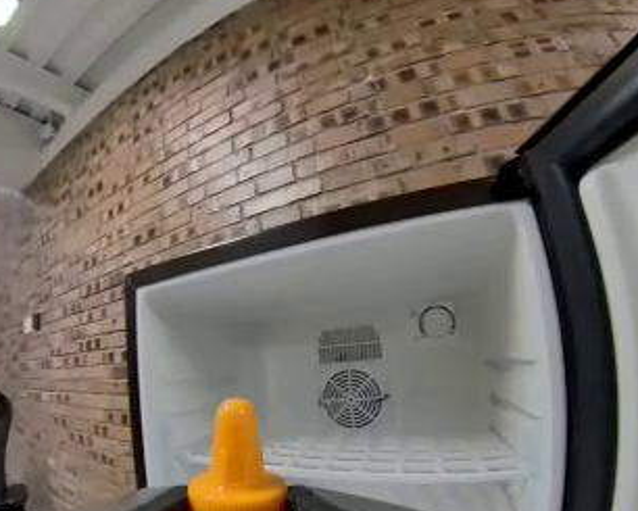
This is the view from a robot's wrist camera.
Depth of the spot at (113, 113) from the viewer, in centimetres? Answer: Approximately 135.8 centimetres.
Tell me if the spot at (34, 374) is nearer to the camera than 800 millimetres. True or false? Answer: False.
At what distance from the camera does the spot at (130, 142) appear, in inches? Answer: Approximately 48.3 inches.
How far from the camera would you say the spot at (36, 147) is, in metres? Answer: Approximately 1.670 metres.
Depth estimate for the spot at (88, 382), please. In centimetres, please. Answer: Approximately 101.5 centimetres.
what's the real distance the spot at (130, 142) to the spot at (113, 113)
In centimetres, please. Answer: Approximately 32.9 centimetres.
